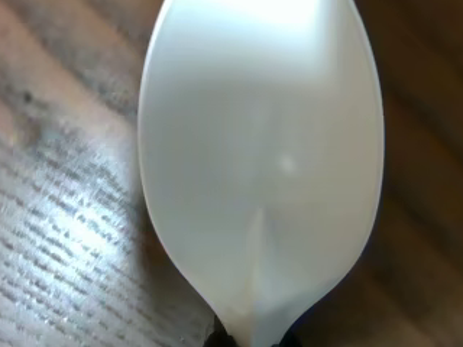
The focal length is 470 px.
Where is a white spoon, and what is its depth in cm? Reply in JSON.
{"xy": [262, 103], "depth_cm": 7.4}
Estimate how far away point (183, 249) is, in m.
0.08
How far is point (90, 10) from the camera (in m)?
0.08
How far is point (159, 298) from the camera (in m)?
0.09
